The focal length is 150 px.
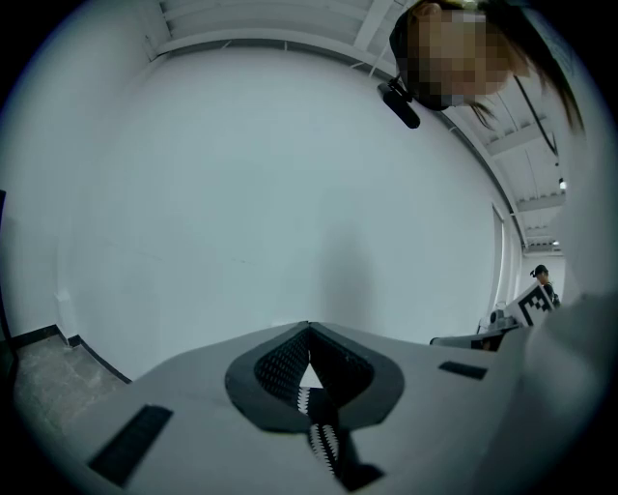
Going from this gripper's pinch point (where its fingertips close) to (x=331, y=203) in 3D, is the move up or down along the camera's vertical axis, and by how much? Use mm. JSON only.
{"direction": "up", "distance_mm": 243}

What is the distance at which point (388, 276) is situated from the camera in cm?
62.9

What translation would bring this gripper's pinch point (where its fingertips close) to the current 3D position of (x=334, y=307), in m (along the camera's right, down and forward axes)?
(0.095, 0.192, 0.464)

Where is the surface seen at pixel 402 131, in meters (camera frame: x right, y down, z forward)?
(0.613, -0.783, 0.712)

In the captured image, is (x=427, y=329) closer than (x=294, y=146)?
No

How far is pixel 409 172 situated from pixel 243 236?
0.934m

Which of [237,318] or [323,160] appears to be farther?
[323,160]

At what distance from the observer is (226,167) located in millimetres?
507

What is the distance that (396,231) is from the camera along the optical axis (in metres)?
0.647

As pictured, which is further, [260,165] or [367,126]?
[367,126]

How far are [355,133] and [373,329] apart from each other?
0.995 meters

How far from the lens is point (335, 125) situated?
619mm

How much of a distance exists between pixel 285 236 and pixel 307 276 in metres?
0.179

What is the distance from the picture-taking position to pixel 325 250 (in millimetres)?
577

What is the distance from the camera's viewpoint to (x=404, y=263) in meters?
0.648

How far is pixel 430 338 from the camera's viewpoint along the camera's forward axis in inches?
26.93

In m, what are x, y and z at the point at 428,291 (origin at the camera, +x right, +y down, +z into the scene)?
(0.676, 0.245, 0.680)

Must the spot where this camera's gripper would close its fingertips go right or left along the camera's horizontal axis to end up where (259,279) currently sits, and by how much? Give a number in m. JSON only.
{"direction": "left", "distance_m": 0.197}

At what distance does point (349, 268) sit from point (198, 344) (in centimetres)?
71.9

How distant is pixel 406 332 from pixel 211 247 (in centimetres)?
101.2

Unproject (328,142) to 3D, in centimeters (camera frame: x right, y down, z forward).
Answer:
(9.1, -50.9, 60.5)

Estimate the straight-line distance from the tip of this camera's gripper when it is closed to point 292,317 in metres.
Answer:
0.487

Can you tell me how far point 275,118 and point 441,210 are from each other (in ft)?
3.601

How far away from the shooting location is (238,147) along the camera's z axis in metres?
0.518

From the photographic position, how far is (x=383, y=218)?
25.08 inches
